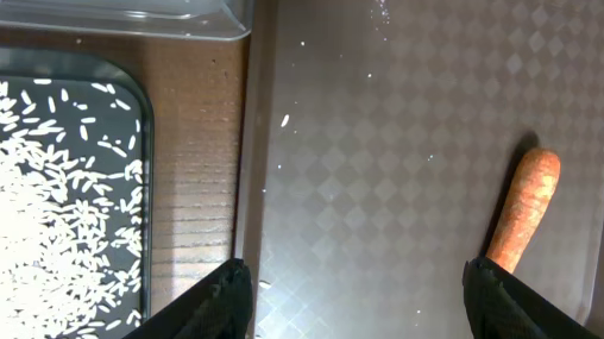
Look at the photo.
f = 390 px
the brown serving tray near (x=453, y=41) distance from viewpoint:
9.7 inches
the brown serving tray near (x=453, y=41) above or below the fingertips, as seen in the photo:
Above
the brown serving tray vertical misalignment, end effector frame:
Up: 0.8 inches
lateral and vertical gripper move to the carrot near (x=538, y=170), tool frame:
Right: 4.7 inches / down: 2.2 inches
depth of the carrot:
9.9 inches
